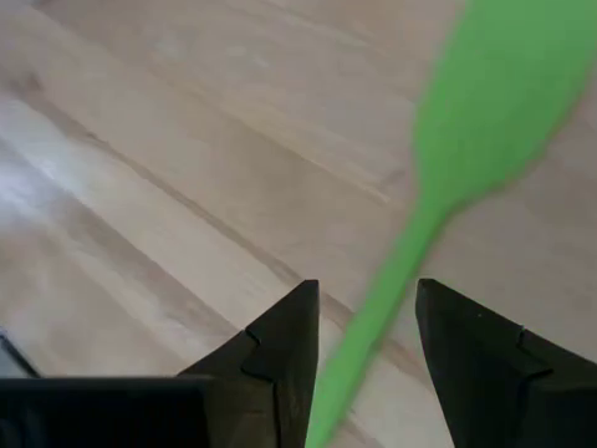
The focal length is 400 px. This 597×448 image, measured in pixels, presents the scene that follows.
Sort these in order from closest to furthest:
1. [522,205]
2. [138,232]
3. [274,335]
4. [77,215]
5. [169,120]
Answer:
[274,335] → [522,205] → [169,120] → [138,232] → [77,215]

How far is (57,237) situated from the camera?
282 millimetres

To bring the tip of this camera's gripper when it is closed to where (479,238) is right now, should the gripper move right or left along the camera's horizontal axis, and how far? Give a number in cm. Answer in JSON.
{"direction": "right", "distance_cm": 4.1}

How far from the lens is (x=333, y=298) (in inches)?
6.45

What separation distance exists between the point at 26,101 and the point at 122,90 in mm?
99

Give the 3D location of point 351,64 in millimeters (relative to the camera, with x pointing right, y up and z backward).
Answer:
(19, 56, -139)

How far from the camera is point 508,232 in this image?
0.403 ft

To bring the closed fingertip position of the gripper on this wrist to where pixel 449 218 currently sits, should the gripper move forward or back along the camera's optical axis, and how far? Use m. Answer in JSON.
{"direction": "forward", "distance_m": 0.023}

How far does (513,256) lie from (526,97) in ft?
0.16

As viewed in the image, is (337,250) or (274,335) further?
(337,250)

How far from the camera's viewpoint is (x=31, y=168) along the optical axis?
11.07 inches

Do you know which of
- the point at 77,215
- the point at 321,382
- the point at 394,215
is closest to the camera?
the point at 394,215

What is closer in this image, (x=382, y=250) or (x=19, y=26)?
(x=382, y=250)

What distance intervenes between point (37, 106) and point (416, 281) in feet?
0.82

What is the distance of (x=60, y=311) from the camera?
0.998ft

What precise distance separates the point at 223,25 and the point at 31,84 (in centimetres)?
16.0

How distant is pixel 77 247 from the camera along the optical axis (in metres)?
0.27

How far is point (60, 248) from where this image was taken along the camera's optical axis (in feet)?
0.93

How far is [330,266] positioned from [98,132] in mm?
156

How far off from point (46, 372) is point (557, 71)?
1.318 ft

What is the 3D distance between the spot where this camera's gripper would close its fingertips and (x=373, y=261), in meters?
0.04

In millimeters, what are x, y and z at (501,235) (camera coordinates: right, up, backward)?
(65, -4, -124)

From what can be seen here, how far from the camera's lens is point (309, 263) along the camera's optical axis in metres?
0.17

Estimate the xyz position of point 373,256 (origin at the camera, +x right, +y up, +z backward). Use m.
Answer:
(0.028, -0.012, -0.150)

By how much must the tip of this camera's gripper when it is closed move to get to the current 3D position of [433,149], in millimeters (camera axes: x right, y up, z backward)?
(24, 43, -18)

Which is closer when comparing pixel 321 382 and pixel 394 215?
pixel 394 215

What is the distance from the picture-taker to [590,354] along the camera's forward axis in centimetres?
11.5
